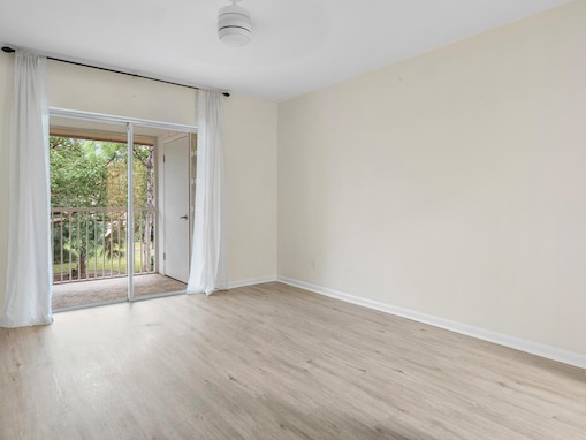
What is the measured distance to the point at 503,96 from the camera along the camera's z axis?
3042 millimetres

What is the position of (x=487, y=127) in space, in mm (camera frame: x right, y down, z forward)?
(1668, -797, 3148)

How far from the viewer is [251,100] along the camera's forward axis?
5.24 meters

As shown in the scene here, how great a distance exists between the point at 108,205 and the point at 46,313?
2404mm

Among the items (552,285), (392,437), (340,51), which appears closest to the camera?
(392,437)

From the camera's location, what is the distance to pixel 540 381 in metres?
2.47

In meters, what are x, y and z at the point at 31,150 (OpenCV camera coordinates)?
(-2.50, -0.67, 3.53)

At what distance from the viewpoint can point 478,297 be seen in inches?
128

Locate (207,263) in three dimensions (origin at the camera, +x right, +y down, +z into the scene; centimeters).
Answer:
(-109, 55, 478)

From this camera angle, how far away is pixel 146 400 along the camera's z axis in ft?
7.36

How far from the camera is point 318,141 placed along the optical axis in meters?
4.84

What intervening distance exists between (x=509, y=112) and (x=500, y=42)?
0.60 metres

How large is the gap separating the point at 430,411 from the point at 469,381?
0.52 metres

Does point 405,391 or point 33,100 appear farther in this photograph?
point 33,100

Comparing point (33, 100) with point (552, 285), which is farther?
point (33, 100)

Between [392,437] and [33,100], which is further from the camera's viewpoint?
[33,100]

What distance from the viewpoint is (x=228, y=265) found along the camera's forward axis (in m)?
5.09

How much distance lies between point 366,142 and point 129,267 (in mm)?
3153

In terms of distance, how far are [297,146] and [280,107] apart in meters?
0.75

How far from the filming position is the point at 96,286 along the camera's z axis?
210 inches

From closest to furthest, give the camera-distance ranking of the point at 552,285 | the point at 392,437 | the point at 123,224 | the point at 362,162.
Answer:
the point at 392,437 < the point at 552,285 < the point at 362,162 < the point at 123,224

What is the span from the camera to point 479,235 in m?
3.24

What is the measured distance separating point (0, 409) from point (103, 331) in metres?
1.30
